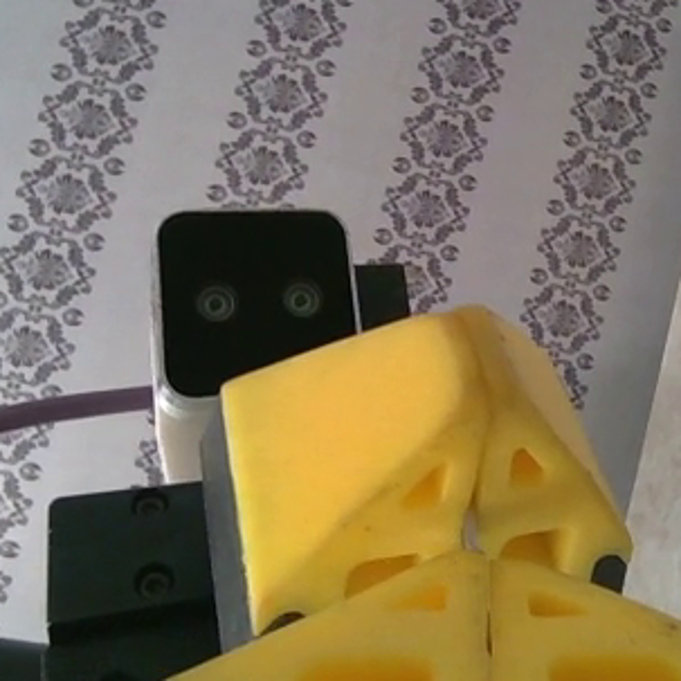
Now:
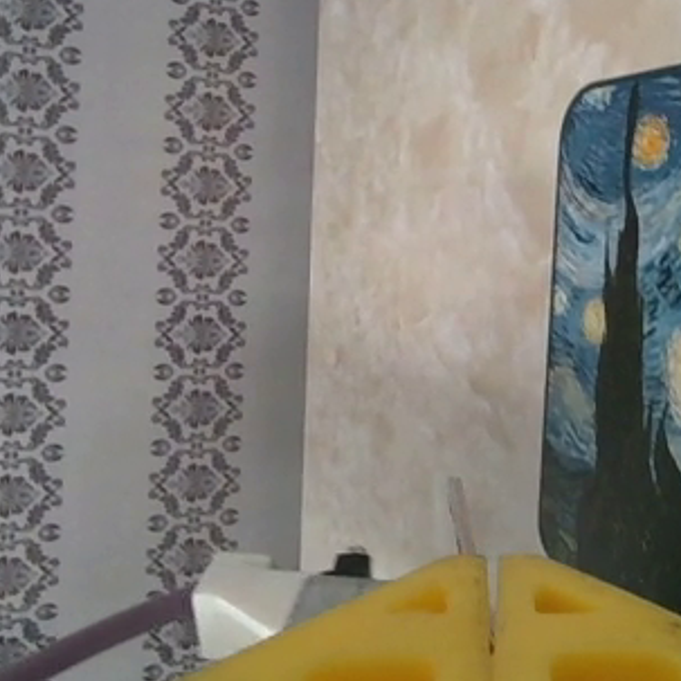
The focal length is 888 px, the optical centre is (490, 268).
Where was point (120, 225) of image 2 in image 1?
[496, 273]
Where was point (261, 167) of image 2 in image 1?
[632, 241]
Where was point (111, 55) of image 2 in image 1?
[518, 117]
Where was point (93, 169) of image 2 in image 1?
[482, 217]
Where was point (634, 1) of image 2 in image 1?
out of view
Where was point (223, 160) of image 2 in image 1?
[597, 229]
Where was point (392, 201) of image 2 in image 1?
out of view
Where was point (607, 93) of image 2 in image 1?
out of view
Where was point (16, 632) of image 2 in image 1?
hidden
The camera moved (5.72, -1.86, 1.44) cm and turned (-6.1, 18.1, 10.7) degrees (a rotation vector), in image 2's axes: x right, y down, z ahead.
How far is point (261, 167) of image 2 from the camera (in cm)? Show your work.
Same point in image 1: (632, 241)
Lens distortion: small
Without the rotation = (632, 241) rotated by (6.1, -18.1, -10.7) degrees = (334, 146)
Parallax in x = 334 − 261 = 73 px
Pixels from centre = 334 − 490 = -156 px
Depth = (focal length × move right − pixels from centre × move ahead) ÷ parallax = (888 × 5.72 − (-156) × 1.44) ÷ 73 = (5079.36 − (-224.64)) ÷ 73 = 5304 ÷ 73 = 72.7 cm
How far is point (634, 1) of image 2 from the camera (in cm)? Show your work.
Same point in image 1: out of view, so can't triangulate
Estimated depth ≈ 33.5 cm
